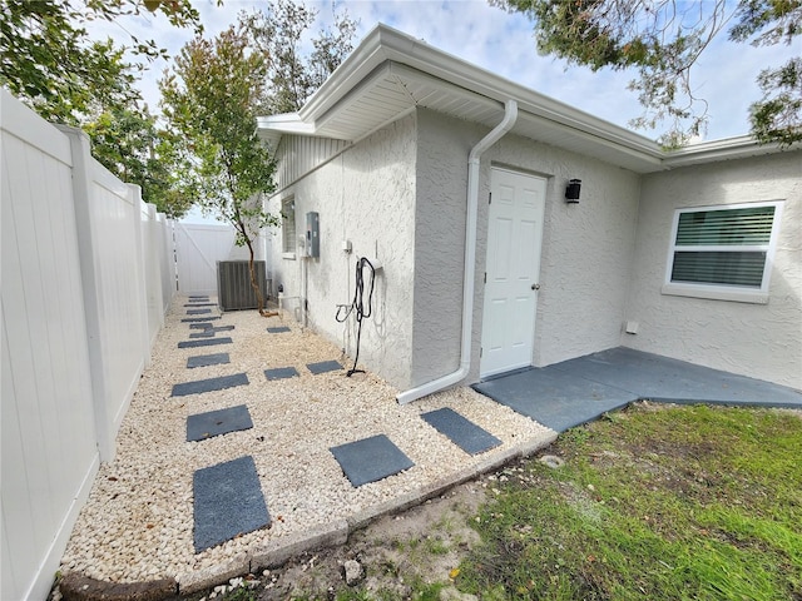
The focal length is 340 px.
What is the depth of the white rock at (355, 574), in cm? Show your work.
Opposite edges: (352, 559), (352, 585)
Actual span ≈ 13.5 cm
Span in the image = 585 − 559 = 26 px
Distance from the camera = focal length × actual span / span in the image = 340 × 13.5 / 26 = 176.5 cm
